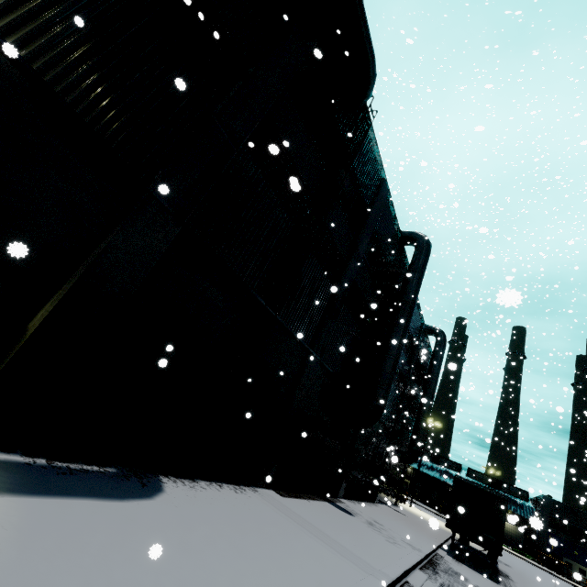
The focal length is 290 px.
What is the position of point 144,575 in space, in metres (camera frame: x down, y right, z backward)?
(3.25, -1.72, -3.38)

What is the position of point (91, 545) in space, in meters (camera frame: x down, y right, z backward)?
(2.96, -2.38, -3.45)

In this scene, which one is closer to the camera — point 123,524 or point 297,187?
point 297,187

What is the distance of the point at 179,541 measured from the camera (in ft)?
14.4

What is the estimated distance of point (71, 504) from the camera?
4035mm

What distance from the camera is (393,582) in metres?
7.34

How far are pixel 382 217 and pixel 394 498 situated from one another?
2563 centimetres

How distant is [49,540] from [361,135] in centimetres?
1436

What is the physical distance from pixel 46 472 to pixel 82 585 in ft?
7.93

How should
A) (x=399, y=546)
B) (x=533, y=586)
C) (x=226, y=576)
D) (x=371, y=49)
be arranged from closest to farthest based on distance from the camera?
(x=226, y=576) → (x=371, y=49) → (x=399, y=546) → (x=533, y=586)

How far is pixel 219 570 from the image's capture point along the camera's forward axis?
13.7 ft

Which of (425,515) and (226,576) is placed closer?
(226,576)

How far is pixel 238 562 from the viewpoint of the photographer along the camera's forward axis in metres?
4.65

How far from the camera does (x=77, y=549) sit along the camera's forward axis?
10.8ft

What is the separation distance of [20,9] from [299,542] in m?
10.9

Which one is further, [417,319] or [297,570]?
[417,319]

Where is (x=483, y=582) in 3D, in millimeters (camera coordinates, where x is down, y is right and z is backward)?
(13379, 8799, -13570)

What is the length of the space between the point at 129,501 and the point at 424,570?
36.7 ft

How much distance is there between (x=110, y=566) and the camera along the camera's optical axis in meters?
3.26

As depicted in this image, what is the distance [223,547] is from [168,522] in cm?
101

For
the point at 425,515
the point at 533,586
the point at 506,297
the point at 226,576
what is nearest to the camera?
the point at 506,297

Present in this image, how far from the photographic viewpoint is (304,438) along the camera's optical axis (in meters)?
12.3

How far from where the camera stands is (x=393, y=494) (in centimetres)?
2609
